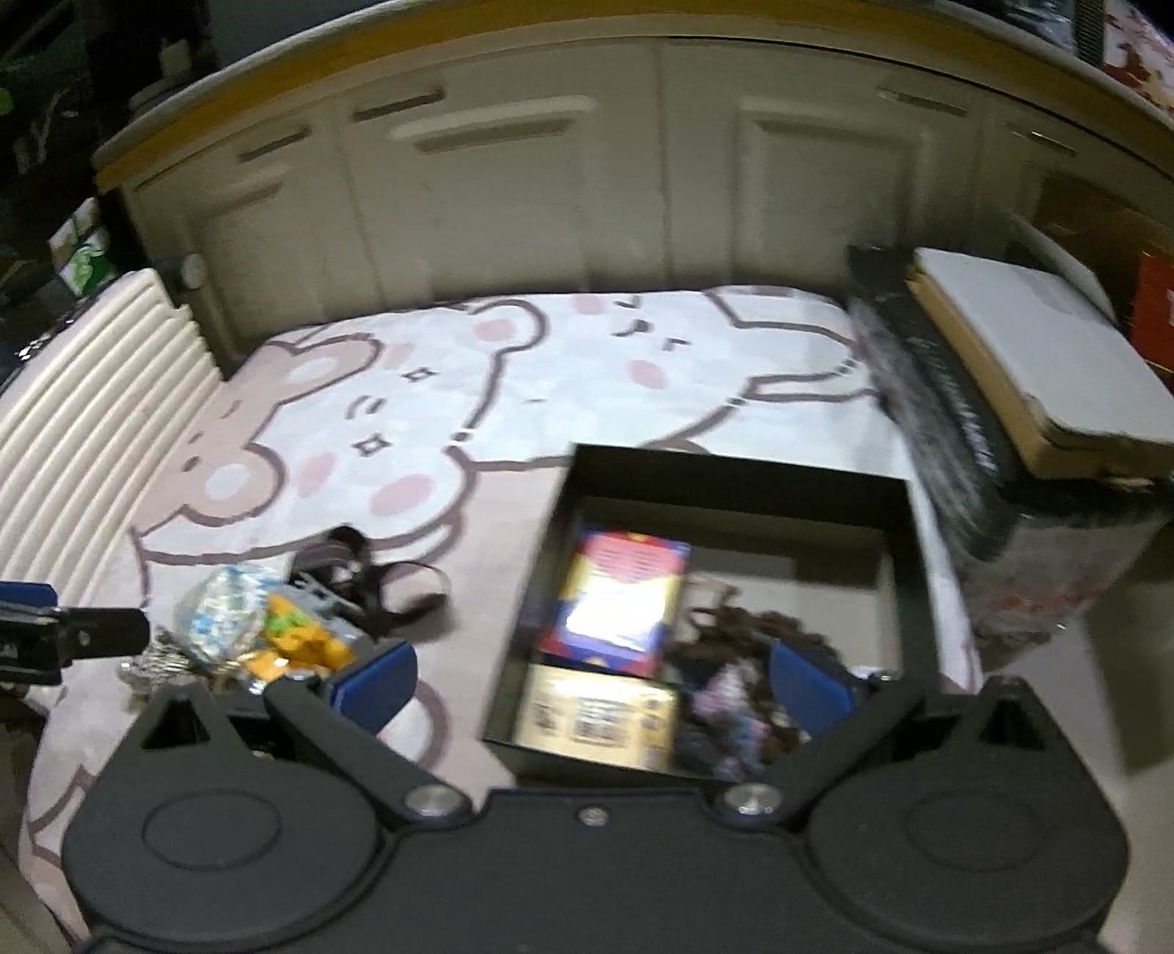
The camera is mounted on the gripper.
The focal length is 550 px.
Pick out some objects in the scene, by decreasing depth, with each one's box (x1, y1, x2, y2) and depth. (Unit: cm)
- black open box: [482, 445, 939, 791]; 31.1 cm
- red and blue box: [538, 528, 690, 677]; 29.7 cm
- black strap: [288, 525, 451, 639]; 29.6 cm
- black plastic-wrapped box: [849, 249, 1174, 636]; 29.3 cm
- clear plastic bag: [172, 564, 282, 671]; 28.3 cm
- beige card box: [514, 664, 677, 771]; 24.6 cm

